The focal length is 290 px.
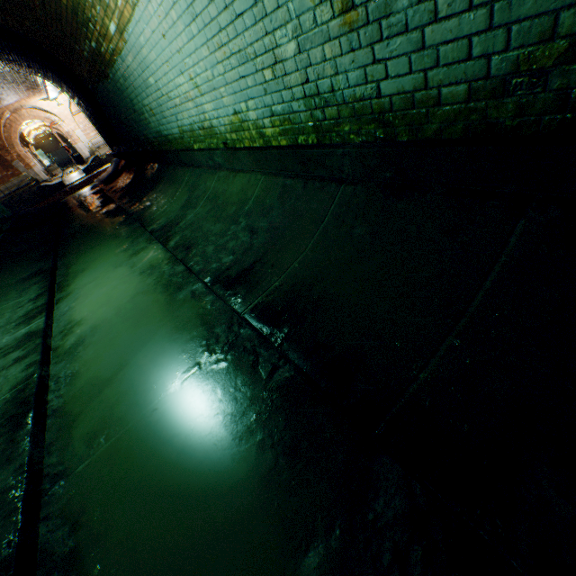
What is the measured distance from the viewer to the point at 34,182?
2241 cm

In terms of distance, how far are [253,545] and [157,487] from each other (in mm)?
662

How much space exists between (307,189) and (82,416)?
8.51ft

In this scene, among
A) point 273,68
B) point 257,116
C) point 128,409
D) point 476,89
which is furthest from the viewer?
point 257,116

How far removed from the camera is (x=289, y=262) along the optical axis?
2.34m

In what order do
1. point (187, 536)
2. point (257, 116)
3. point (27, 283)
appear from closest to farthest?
point (187, 536) < point (257, 116) < point (27, 283)

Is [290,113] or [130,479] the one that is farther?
[290,113]

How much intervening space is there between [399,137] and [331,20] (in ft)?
2.62

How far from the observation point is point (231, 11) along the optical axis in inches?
90.5

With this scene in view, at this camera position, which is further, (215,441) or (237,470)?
(215,441)

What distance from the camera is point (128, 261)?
426cm

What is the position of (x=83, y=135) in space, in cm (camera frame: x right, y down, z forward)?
(-1663, -1239, 2339)

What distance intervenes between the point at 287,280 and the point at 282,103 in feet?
5.29

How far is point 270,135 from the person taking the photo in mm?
3004

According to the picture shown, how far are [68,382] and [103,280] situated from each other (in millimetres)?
1875

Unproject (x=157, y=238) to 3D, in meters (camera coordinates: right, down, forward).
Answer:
(-1.87, -0.70, 4.13)

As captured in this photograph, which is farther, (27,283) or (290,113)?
(27,283)

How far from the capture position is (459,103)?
1.52 metres

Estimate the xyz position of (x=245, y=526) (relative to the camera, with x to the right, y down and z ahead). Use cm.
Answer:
(-19, 106, 128)

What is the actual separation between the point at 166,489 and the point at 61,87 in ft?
51.3

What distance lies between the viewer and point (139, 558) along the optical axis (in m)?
1.34

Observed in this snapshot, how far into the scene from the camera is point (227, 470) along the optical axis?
1491 mm

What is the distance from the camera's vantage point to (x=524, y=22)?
1162 mm
